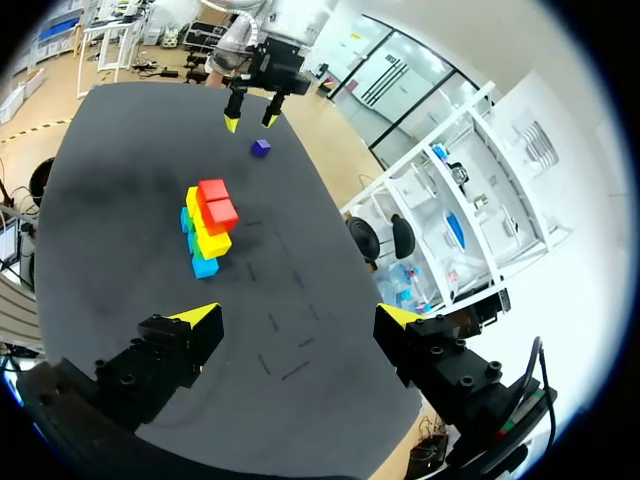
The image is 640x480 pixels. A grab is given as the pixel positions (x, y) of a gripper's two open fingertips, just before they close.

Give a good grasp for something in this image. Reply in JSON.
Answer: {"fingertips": [[189, 187], [235, 234]]}

